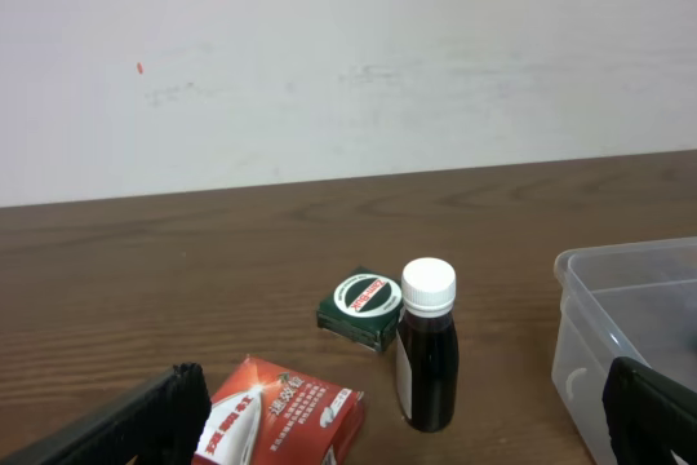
Question: Does the width of the bottle at pixel (427,342) fall short of 6 cm? Write 1 for yes and 0 for no.
Answer: 1

Question: What should the robot do to move the white cap at pixel (427,279) to where the small green box at pixel (359,310) is? Give the distances along the camera's left/right, up/down and forward/back.
Answer: 4.6 cm left / 3.7 cm down / 10.9 cm forward

Question: Is the white cap at pixel (427,279) too wide to fit in a gripper that opens to 7 cm? Write 1 for yes and 0 for no.
Answer: 0

